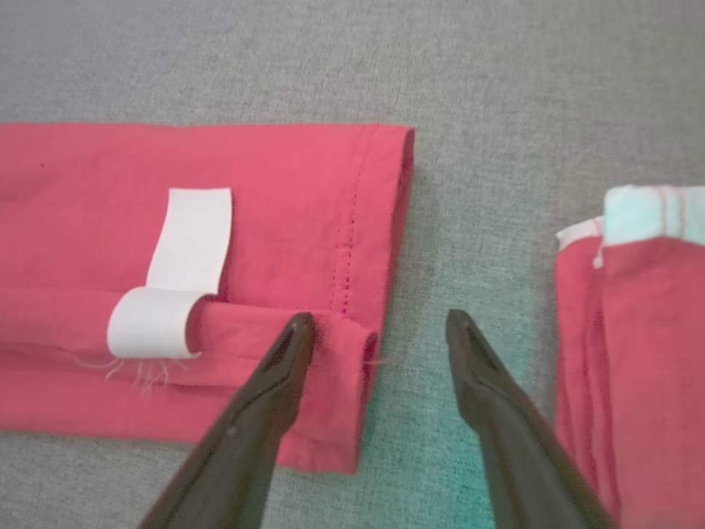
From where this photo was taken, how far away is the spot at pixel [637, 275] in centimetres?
about 8.4cm
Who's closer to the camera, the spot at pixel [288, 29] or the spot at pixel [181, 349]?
the spot at pixel [181, 349]
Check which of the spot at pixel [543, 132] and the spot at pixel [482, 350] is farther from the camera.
the spot at pixel [543, 132]
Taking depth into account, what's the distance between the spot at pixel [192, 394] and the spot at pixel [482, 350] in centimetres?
about 9.5cm
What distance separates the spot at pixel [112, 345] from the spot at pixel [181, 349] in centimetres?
about 2.2cm
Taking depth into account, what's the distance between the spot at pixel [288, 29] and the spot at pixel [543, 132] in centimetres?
about 12.4cm
